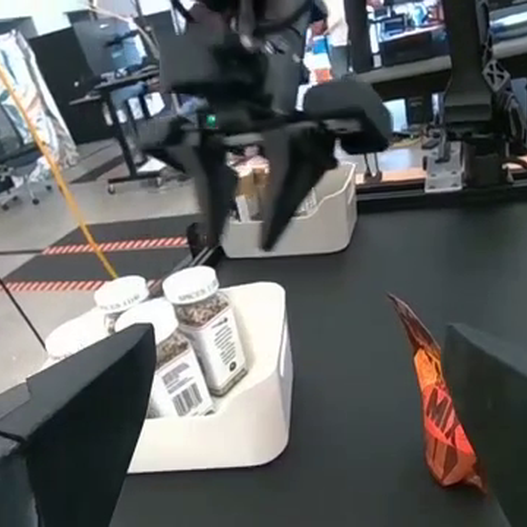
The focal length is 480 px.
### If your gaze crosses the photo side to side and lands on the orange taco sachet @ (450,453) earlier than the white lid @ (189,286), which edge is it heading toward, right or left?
Left.

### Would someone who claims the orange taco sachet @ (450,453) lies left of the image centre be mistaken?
Yes.

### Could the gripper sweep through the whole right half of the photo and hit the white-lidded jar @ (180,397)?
No.

